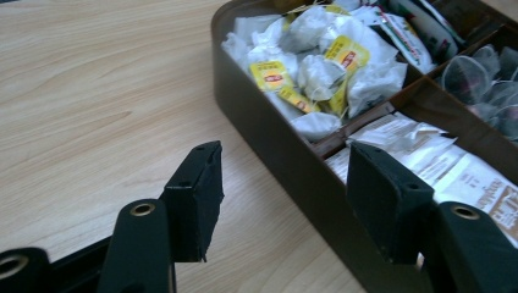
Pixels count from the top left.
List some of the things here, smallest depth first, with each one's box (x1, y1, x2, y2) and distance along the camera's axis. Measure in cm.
brown divided organizer box: [211, 0, 518, 292]; 15.6 cm
tea bag: [291, 112, 341, 142]; 15.9 cm
tea bag: [264, 92, 303, 121]; 16.9 cm
white paper packet: [432, 153, 518, 248]; 17.0 cm
tea bag: [297, 55, 346, 101]; 17.7 cm
tea bag: [347, 60, 407, 118]; 18.1 cm
white paper packet: [325, 148, 351, 184]; 18.6 cm
clear plastic cup: [496, 104, 518, 140]; 19.8 cm
tea bag: [221, 33, 252, 72]; 19.9 cm
tea bag: [280, 5, 334, 52]; 20.2 cm
clear plastic cup: [441, 55, 491, 105]; 20.6 cm
tea bag: [247, 46, 298, 81]; 21.2 cm
tea bag: [319, 16, 398, 62]; 21.3 cm
tea bag: [233, 15, 281, 45]; 21.3 cm
clear plastic cup: [484, 82, 518, 107]; 21.5 cm
tea bag: [252, 17, 286, 48]; 22.2 cm

